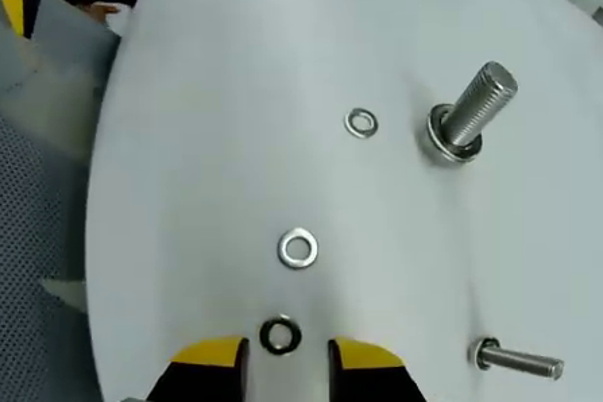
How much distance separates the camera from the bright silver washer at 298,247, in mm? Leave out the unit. 136
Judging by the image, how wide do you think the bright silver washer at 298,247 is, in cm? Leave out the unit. 1.9
